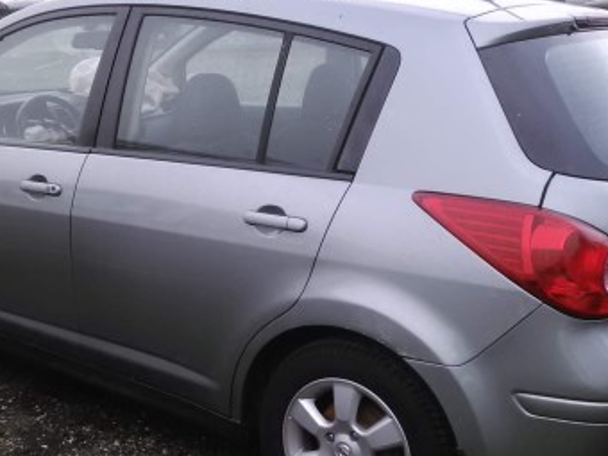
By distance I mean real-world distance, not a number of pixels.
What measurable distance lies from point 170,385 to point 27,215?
2.91 feet

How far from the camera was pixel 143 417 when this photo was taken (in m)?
3.82

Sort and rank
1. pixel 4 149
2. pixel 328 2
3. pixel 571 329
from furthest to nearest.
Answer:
1. pixel 4 149
2. pixel 328 2
3. pixel 571 329

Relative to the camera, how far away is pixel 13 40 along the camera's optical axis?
3843 millimetres

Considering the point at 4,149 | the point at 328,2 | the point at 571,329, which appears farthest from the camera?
the point at 4,149

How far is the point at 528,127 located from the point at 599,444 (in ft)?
2.89

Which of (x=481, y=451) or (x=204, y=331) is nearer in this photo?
(x=481, y=451)

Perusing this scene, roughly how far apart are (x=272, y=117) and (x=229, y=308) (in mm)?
624

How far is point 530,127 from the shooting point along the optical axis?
8.68 feet

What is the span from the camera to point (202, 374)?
3.14 m

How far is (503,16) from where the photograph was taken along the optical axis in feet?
9.64

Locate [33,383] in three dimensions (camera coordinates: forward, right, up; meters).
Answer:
(4.14, -1.24, -0.71)

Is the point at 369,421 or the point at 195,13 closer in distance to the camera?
the point at 369,421

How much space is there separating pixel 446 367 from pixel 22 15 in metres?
2.34

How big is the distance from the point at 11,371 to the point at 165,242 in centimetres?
160

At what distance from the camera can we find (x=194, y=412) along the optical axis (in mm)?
3238

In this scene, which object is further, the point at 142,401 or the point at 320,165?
the point at 142,401

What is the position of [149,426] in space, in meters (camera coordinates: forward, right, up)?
(3.74, -0.64, -0.81)

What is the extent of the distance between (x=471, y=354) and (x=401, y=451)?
0.41m

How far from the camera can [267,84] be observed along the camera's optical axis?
3045 mm

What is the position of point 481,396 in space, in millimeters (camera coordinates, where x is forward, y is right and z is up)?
(2517, 480, -455)

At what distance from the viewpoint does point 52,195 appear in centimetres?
344

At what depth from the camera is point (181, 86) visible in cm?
331
